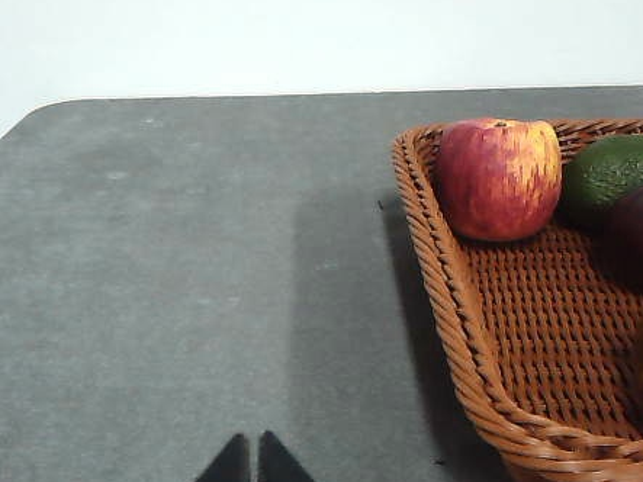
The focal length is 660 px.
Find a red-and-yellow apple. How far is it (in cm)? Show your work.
Position in the image: (497, 163)
Edges: (499, 119), (499, 240)
Apparent size = 240 − 119 = 121 px
True size ≈ 6.7 cm
Depth = focal length × true size / apparent size = 660 × 6.7 / 121 = 36.5 cm
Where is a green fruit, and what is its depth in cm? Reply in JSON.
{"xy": [613, 166], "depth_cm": 37.2}
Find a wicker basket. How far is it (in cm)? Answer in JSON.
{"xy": [536, 323], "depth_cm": 32.8}
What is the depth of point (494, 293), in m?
0.35
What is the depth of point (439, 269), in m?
0.29
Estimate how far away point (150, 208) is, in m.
0.48
